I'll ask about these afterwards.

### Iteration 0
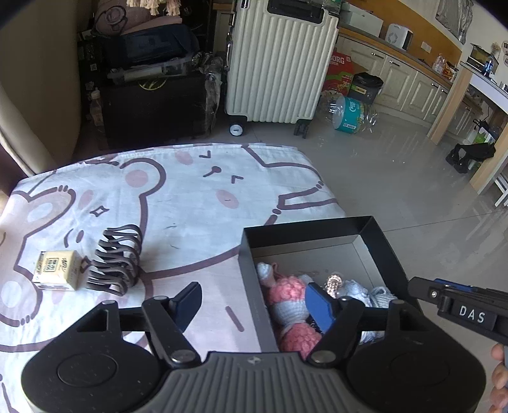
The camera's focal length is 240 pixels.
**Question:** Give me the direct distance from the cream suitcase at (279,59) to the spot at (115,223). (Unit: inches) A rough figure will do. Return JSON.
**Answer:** {"value_in": 28}


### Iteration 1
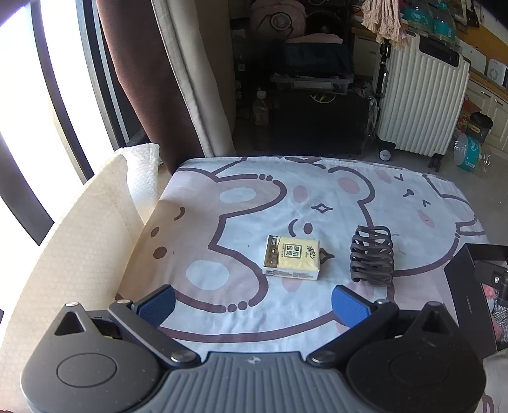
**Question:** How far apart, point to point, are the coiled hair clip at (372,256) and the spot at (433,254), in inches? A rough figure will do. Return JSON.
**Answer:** {"value_in": 6}


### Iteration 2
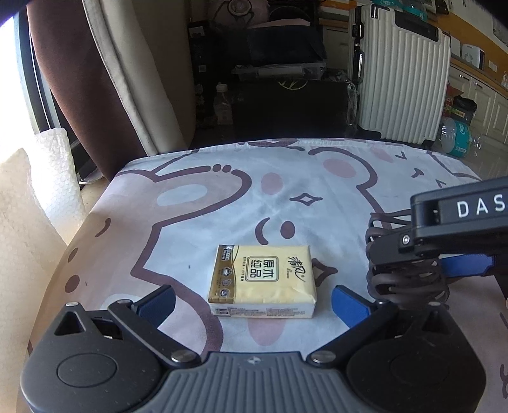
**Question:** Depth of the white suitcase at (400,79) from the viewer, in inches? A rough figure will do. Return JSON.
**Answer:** {"value_in": 21}

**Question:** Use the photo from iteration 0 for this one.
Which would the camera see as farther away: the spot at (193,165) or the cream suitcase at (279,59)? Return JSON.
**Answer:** {"value": "cream suitcase at (279,59)"}

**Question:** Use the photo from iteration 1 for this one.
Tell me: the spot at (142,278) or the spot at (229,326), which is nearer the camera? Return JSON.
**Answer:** {"value": "spot at (229,326)"}

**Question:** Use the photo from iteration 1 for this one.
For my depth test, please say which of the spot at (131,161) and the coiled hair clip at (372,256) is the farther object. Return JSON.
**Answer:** {"value": "spot at (131,161)"}

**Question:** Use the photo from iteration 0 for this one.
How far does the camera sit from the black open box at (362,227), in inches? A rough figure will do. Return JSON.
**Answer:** {"value_in": 13}

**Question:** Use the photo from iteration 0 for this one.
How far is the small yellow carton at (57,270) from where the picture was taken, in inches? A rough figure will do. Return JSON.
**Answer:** {"value_in": 9}

